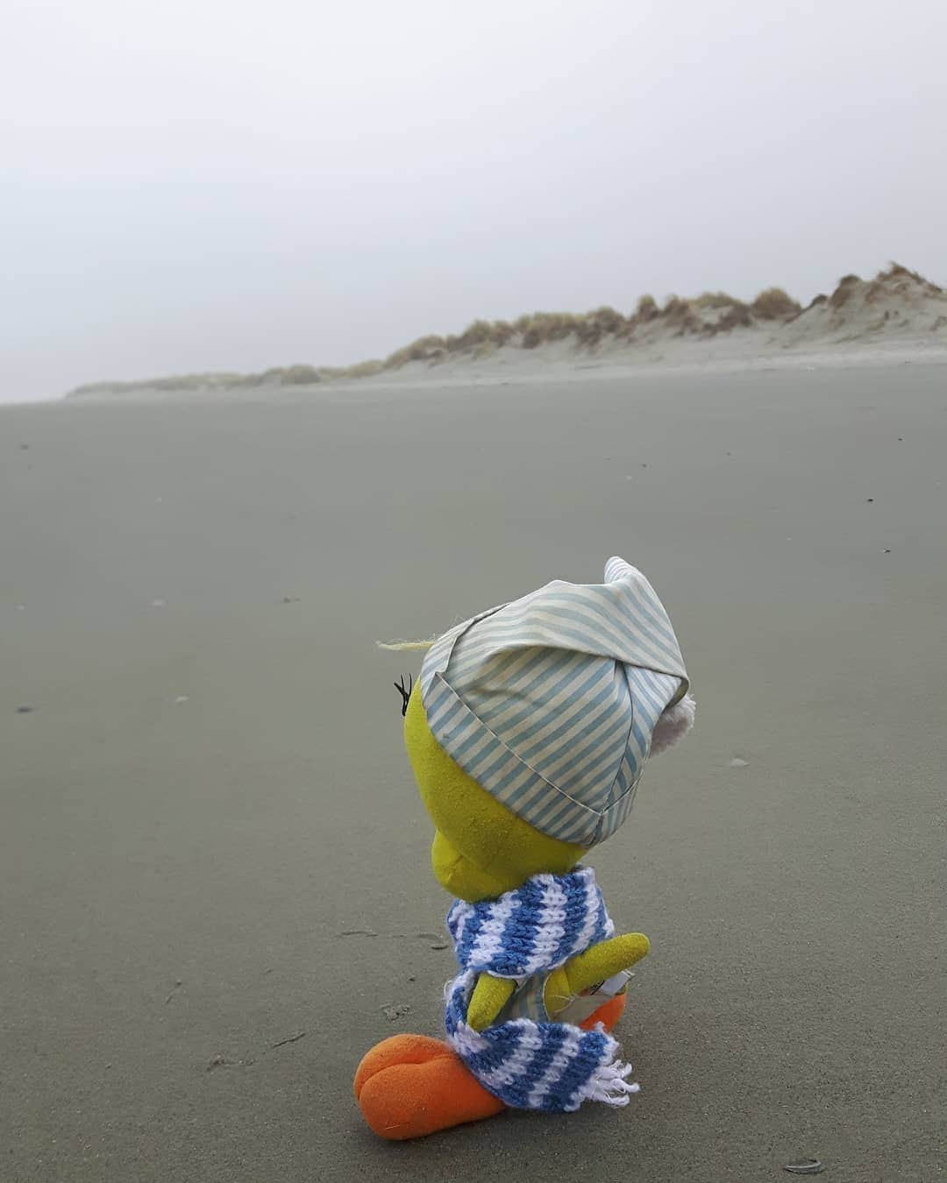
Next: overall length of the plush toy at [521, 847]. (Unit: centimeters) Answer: 25.1 cm
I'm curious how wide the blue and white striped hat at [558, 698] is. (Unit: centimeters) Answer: 11.4 cm
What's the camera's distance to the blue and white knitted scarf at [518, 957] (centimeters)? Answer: 73.6 cm
